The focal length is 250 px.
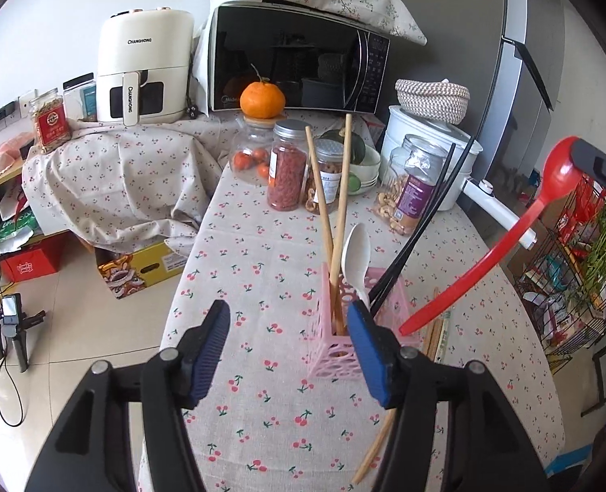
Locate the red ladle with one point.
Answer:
[496, 252]

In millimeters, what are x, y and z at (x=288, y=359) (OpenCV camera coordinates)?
(-13, 119, 240)

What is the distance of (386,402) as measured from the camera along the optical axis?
2.52 inches

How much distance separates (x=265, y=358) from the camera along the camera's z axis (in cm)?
23.7

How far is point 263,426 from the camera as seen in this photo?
18.3 cm

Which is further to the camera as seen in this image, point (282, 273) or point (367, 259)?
point (282, 273)

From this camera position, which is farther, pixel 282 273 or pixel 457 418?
pixel 282 273

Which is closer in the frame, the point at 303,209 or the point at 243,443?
the point at 243,443

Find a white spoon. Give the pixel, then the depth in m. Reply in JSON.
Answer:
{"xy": [357, 252], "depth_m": 0.199}

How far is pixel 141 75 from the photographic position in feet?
1.11

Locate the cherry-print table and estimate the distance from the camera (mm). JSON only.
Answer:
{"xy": [257, 267], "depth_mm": 322}

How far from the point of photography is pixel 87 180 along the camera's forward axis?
375 millimetres

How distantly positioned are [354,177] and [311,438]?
379mm

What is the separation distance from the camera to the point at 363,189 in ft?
1.54

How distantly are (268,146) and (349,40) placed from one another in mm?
355

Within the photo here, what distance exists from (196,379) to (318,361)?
5.73 inches

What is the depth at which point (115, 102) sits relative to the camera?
351 mm

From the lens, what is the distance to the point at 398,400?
0.206 ft

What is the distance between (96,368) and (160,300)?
0.62m

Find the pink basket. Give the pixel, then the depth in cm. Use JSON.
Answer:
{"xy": [340, 352], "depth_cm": 18.4}

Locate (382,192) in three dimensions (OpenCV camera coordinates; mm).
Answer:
(149, -100, 438)
